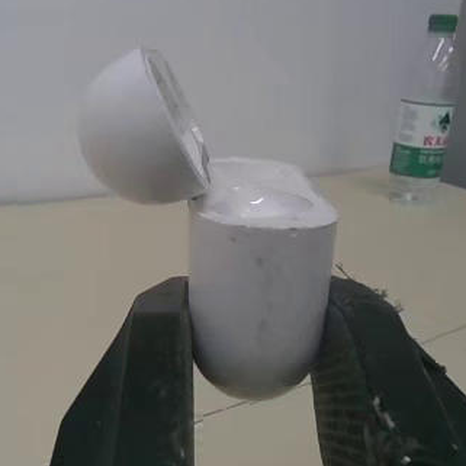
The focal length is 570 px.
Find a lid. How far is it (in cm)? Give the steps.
Position in the image: (142, 148)
Edge pixels: (107, 67), (168, 202)
Apparent size = sqrt((168 - 107)**2 + (202 - 67)**2) = 148 px
Actual size ~ 1.9 cm
Depth = focal length * actual size / apparent size = 570 * 1.9 / 148 = 7.3 cm
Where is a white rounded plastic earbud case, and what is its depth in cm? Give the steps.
Position in the image: (263, 228)
Edge pixels: (137, 50), (309, 368)
Apparent size = sqrt((309 - 137)**2 + (368 - 50)**2) = 362 px
Actual size ~ 4.9 cm
Depth = focal length * actual size / apparent size = 570 * 4.9 / 362 = 7.7 cm
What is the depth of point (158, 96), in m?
0.068
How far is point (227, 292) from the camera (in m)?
0.076
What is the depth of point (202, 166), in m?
0.079
